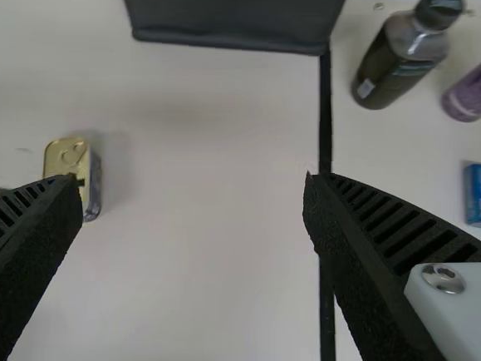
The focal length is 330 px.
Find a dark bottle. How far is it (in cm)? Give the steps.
Position in the image: (409, 45)
Endpoints: (384, 22), (428, 71)
Size in pixels = √((428 − 384)² + (71 − 22)²) = 66 px
Real size ≈ 7.4 cm
Depth = focal length × real size / size in pixels = 330 × 7.4 / 66 = 37.0 cm
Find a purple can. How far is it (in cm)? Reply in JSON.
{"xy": [461, 99], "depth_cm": 43.1}
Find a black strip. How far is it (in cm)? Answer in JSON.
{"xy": [326, 299], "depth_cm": 38.0}
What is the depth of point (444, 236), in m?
0.08
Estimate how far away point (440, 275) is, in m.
0.06
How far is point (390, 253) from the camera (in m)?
0.08
